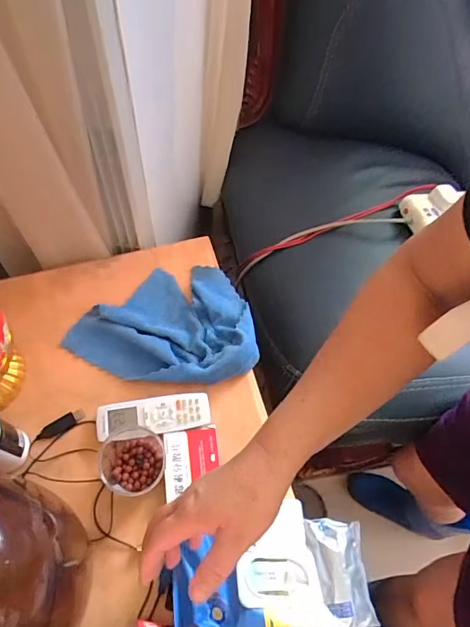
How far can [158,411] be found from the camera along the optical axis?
58.3cm

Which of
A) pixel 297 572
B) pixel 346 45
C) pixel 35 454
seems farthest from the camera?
pixel 346 45

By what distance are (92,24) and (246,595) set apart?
0.68 m

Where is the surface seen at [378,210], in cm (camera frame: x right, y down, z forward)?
(25.4, -18.3, 82.7)

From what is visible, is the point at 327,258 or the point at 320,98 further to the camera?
the point at 320,98

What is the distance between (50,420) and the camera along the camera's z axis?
581 mm

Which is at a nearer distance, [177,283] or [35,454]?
[35,454]

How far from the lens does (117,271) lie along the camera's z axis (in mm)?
705

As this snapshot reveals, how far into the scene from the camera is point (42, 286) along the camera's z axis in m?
0.66

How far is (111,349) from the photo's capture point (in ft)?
2.08

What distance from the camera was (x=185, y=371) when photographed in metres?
0.61

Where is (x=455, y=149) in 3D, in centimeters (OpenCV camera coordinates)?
(44.6, -33.2, 95.9)

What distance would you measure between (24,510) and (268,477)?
0.23 meters

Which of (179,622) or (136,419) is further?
(136,419)

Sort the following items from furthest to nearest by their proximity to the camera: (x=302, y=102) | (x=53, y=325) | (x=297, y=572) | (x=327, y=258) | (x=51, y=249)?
(x=302, y=102) > (x=327, y=258) > (x=51, y=249) > (x=53, y=325) > (x=297, y=572)

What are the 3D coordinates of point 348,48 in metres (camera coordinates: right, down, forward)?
(0.211, -0.508, 0.886)

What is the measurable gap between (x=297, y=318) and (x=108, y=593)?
1.719 feet

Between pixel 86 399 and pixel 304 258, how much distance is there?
0.46 meters

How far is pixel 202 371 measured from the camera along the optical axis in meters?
0.61

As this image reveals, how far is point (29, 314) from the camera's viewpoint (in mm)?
638

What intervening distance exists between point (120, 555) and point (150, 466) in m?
0.11

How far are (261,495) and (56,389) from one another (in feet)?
1.32

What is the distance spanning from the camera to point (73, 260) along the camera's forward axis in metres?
0.74
